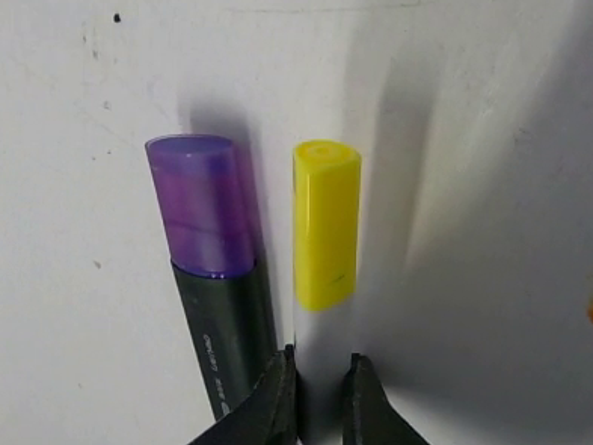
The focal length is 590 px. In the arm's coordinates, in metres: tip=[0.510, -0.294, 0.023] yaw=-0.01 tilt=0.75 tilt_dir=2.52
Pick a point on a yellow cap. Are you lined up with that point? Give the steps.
Yellow cap: at (328, 165)
Spot straight below the gripper: (345, 356)
Gap right in the picture ≈ 0.015 m (measured parallel to the ground, though from here the point appears left of the landing spot)
Gap up in the picture ≈ 0.057 m
Picture right, in the arm's axes = (cos(yaw), sin(yaw)) = (cos(-0.01), sin(-0.01)) = (1.000, -0.010)
Picture up, in the arm's axes = (-sin(yaw), cos(yaw)) = (0.010, 1.000)
Move = gap right × picture right + gap up × picture up = 0.015 × (1.000, -0.010) + 0.057 × (0.010, 1.000) = (0.016, 0.057) m
New position = tip + move = (0.510, -0.294) + (0.016, 0.057) = (0.526, -0.237) m
Distance to move = √(0.016² + 0.057²) = 0.059 m
Lined up (within 0.02 m)? 0.059 ≥ 0.02, so no
